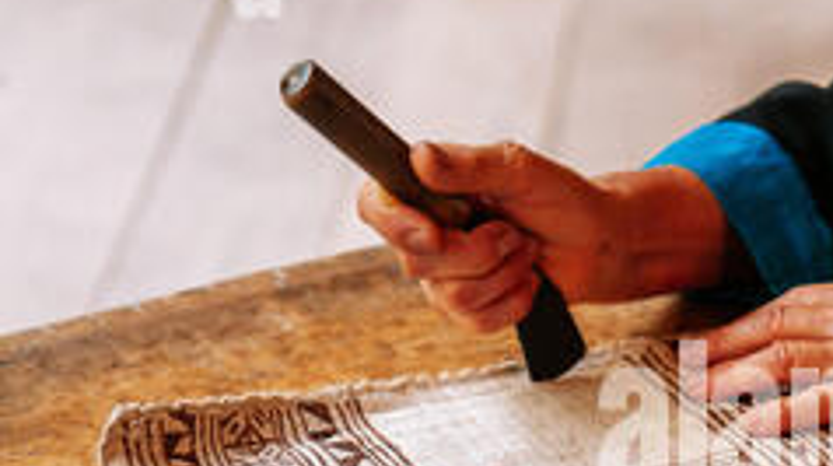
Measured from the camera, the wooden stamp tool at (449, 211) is one hundred thirty-five centimetres away.
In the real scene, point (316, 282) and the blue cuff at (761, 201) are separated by twenty-one centimetres, point to point.
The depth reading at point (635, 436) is one hundred thirty-three centimetres.
